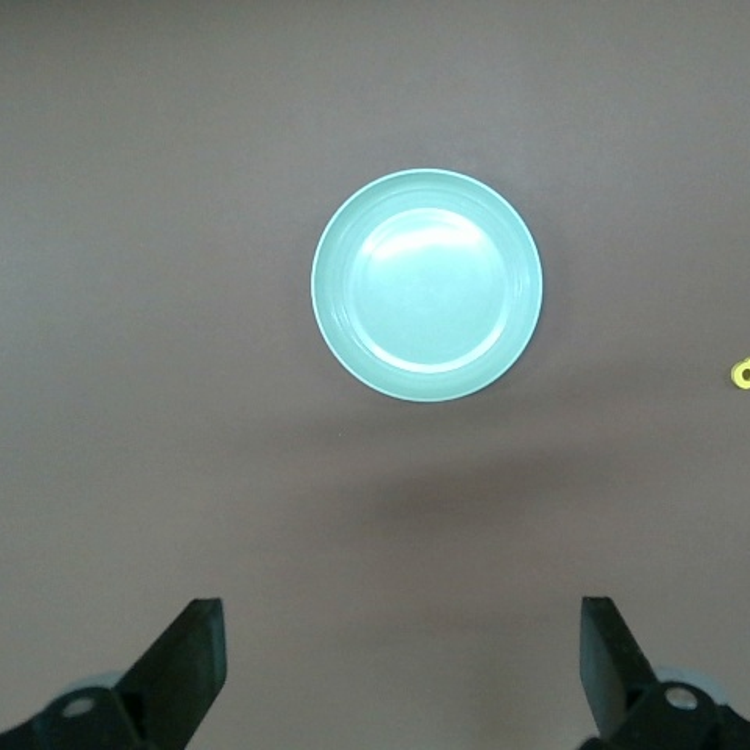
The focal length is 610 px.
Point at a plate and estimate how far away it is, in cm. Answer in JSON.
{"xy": [425, 264], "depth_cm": 53.1}
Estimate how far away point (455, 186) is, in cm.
50.9
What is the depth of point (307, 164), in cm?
52.4
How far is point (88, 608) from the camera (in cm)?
60.1
